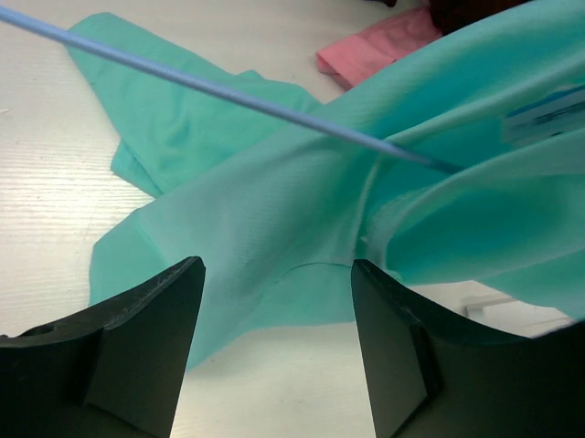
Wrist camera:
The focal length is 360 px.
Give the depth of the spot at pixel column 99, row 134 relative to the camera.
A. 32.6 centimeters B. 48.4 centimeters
A
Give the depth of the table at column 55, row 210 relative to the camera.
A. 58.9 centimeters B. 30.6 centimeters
B
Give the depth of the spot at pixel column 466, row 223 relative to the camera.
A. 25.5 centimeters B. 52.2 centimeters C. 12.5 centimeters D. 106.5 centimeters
C
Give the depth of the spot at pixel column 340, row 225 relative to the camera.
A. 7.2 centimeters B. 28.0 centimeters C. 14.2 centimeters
C
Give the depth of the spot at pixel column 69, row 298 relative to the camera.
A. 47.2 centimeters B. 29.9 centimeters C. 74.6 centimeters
B
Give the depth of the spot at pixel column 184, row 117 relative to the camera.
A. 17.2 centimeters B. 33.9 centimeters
B
